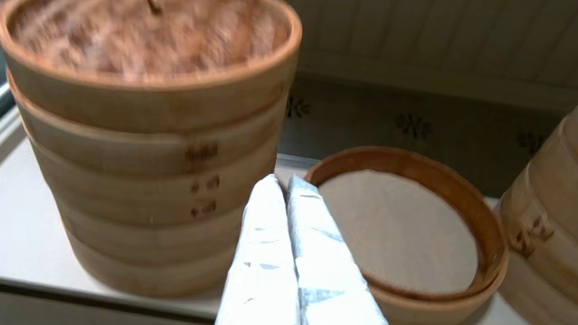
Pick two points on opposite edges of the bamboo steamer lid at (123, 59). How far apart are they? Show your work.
True size ≈ 21.6 cm
Edge pixels: (6, 59), (296, 59)
Size in pixels = 296 - 6 = 290 px
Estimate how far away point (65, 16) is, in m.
0.352
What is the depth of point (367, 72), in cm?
84.3
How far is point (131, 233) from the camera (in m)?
0.334
